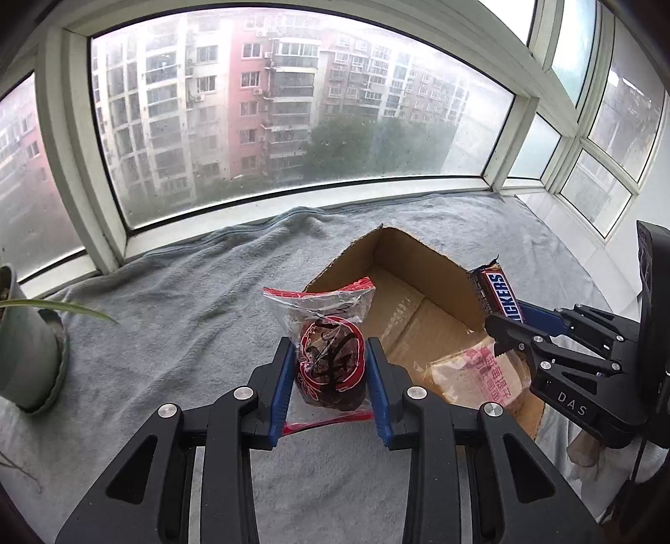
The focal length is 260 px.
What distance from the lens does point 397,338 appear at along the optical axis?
0.26 metres

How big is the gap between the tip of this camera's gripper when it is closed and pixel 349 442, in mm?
124

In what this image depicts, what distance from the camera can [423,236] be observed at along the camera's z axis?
394 mm

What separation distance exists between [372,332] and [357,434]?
0.11 m

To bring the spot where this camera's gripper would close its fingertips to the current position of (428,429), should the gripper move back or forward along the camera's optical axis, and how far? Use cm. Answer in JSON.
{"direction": "back", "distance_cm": 7.3}

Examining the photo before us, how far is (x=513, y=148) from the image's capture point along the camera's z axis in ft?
1.63

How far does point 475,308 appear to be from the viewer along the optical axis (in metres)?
0.27

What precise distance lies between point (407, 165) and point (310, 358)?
1.545ft

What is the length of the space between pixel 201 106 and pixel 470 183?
2.043 feet

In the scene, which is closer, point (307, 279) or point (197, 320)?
point (197, 320)

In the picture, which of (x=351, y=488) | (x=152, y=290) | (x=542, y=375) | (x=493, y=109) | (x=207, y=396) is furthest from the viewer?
(x=493, y=109)

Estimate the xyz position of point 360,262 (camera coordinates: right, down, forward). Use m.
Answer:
(0.034, -0.018, 0.289)

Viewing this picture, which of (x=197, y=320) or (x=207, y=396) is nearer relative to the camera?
(x=207, y=396)

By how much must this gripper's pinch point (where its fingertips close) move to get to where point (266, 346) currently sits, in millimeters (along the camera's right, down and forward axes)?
(-61, 31, 109)

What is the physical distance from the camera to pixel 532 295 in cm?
34.7

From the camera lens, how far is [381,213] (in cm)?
41.8

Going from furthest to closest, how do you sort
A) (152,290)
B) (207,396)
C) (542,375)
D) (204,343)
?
(152,290) > (204,343) > (207,396) > (542,375)

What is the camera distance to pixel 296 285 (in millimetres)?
294

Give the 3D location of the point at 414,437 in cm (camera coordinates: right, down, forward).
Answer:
(2.4, 4.6, 6.1)

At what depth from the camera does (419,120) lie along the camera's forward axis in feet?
1.26

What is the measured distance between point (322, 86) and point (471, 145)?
1.381 ft

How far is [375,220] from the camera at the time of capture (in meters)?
0.40

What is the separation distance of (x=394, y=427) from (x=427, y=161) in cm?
53.6

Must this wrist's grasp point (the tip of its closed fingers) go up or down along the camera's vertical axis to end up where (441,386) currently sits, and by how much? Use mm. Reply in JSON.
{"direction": "down", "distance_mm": 58}

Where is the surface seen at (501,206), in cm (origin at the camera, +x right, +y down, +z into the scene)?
(45.2, -18.9, 55.2)

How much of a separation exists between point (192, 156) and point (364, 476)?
0.39 metres

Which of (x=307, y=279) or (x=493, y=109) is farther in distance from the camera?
(x=493, y=109)
